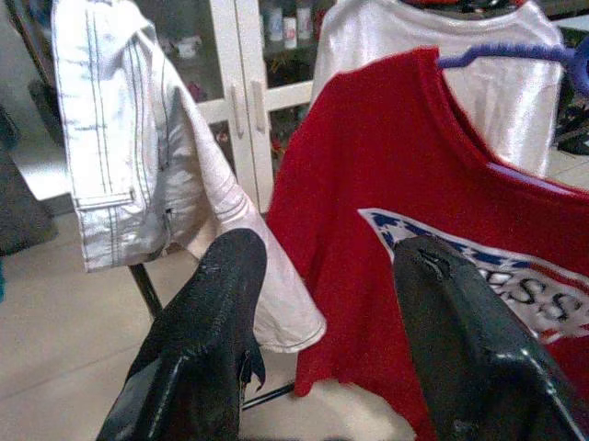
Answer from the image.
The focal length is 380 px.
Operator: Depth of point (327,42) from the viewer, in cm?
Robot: Approx. 56.3 cm.
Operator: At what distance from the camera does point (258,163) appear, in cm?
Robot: Approx. 118.0 cm.
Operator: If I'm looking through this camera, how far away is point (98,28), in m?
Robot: Approx. 0.303 m.
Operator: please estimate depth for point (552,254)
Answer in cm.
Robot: Approx. 29.8 cm.
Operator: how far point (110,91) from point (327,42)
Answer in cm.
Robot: Approx. 35.5 cm.
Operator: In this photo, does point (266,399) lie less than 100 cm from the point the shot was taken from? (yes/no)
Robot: Yes.
